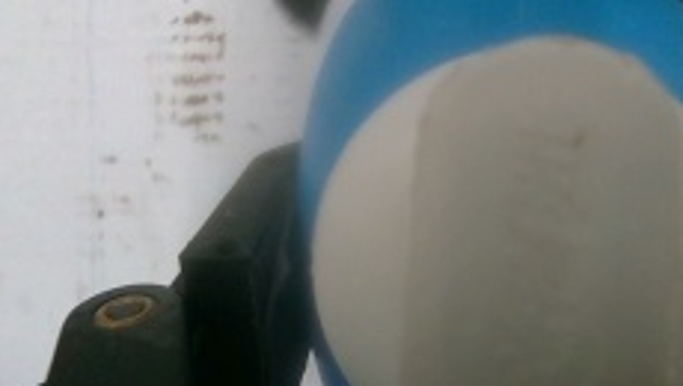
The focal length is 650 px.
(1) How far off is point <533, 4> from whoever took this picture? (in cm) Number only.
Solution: 7.0
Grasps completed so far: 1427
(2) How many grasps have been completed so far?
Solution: So far, 1427 grasps have been completed.
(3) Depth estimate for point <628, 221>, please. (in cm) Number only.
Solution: 6.0
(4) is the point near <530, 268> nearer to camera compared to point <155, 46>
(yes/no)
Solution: Yes.
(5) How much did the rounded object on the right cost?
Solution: Can't tell from the photo.
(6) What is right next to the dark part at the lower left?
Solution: A rounded blue object with a pale area is right next to it, on its right.
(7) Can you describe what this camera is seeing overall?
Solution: A blurry, rounded blue object with a large pale grey and white area fills the right side of the view. A dark gripper-like part with a brassy ring on it is at the lower left. Behind them is a whitish surface with some brown marks.
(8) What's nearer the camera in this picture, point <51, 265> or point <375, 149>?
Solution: point <375, 149>
